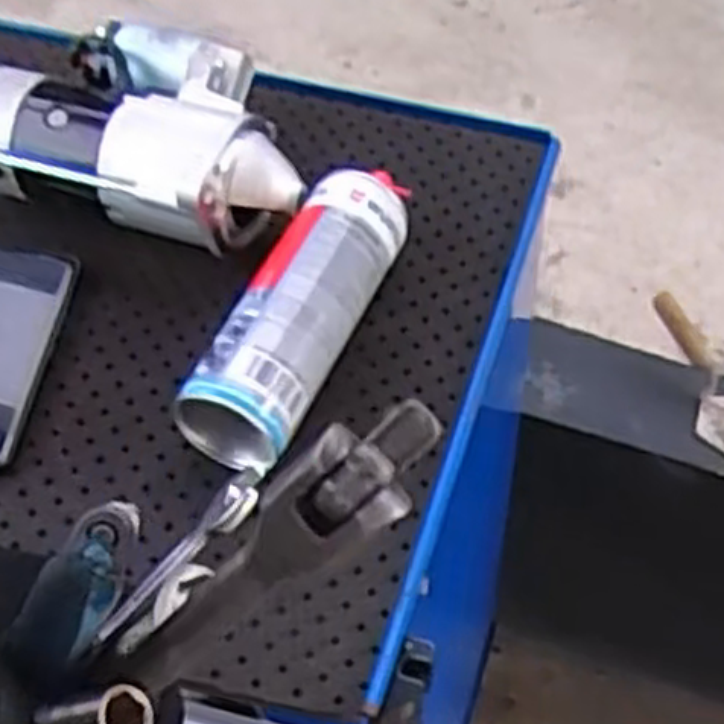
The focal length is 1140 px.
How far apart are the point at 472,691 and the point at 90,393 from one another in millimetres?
1014

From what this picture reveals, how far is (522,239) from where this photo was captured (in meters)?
0.787

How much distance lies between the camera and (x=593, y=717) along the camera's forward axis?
153.4 cm

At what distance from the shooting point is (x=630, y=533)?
135.4 cm

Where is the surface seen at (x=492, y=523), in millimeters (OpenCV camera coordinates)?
(167, 207, 1437)

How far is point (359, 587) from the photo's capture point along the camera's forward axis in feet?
2.073

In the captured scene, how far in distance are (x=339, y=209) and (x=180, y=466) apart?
0.611 ft

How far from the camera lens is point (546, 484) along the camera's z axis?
4.366 feet

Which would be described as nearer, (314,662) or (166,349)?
(314,662)

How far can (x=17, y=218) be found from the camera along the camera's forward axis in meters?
0.813

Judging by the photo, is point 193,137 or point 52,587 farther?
point 193,137

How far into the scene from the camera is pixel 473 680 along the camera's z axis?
156.5cm

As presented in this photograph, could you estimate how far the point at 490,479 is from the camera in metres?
1.369

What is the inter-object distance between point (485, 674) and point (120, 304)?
1007 mm

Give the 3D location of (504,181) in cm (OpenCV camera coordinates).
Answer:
(10.2, -12.6, 81.8)

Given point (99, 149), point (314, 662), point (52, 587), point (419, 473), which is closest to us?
point (52, 587)

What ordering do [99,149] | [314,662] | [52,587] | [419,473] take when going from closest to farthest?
[52,587]
[314,662]
[419,473]
[99,149]

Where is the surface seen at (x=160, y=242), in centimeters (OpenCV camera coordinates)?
(-13.3, -7.8, 78.8)

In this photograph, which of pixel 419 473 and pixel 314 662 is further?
pixel 419 473

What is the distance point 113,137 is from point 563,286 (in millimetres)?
1408

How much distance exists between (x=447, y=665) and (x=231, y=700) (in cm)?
87.4

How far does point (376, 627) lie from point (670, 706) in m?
1.071

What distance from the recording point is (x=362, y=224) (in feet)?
2.360
